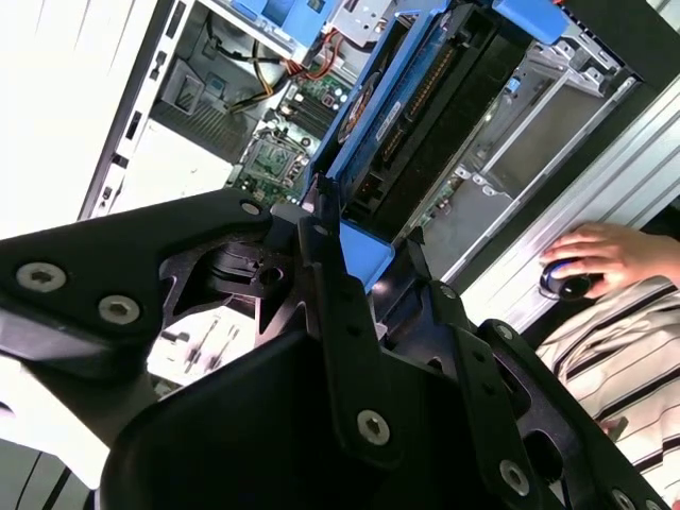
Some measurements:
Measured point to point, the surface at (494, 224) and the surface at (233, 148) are 0.259 m apart.
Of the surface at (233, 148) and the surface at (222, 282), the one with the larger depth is the surface at (233, 148).
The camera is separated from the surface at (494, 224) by 0.396 m.
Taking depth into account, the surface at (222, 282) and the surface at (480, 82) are 0.098 m apart.
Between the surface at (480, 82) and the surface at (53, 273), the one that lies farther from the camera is the surface at (480, 82).
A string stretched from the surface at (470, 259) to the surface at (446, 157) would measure 0.292 m.
